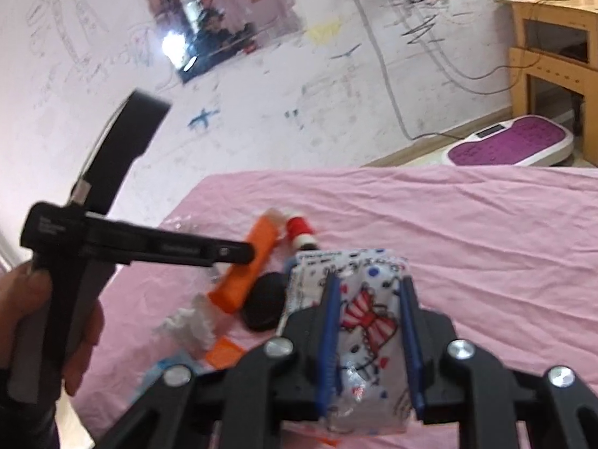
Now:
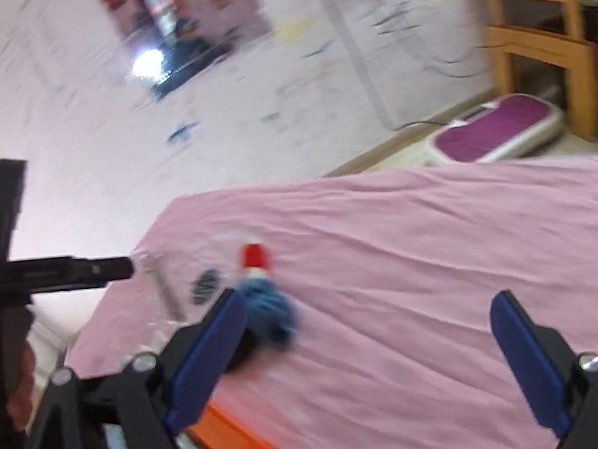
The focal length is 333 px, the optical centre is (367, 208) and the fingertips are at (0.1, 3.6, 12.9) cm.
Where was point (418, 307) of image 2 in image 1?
[468, 280]
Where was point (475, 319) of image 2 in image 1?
[518, 292]
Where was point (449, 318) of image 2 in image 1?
[495, 291]
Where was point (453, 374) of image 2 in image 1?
[501, 337]
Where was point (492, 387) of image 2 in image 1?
[535, 348]
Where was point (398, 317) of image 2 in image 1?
[449, 288]
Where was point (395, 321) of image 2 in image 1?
[446, 291]
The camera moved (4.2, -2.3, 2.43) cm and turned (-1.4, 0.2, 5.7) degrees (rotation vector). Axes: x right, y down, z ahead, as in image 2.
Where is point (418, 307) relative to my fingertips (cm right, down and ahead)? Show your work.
Match in image 1: (468, 280)
Lens distortion: too large to triangulate
Depth ~ 19.5 cm
Right of the camera ~ 3.1 cm
Down from the camera ~ 6.0 cm
From the fingertips = (right, down, depth) - fingertips = (3.1, 6.0, 19.5) - (0.1, 3.6, 12.9) = (3.0, 2.4, 6.6) cm
Between the fingers? no
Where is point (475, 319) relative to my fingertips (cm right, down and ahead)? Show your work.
Match in image 1: (518, 292)
Lens distortion: significant, but it mostly cancels in the depth
Corrected for the turn = (518, 292) rotated by (1.4, -0.2, -5.7) degrees = (523, 268)
Disparity in y = 268 - 319 = -51 px
Pixels from centre = 268 - 208 = 60 px
Depth = (focal length * move down - pixels from centre * move ahead) / disparity = (333 * (-2.3) - 60 * 2.43) / (-51) = (-765.9 - 145.8) / (-51) = -911.7 / (-51) = 17.9 cm
Right of the camera ~ 6.3 cm
Down from the camera ~ 6.4 cm
From the fingertips = (right, down, depth) - fingertips = (6.3, 6.4, 17.9) - (0.1, 3.6, 12.9) = (6.2, 2.8, 5.0) cm
Between the fingers? no
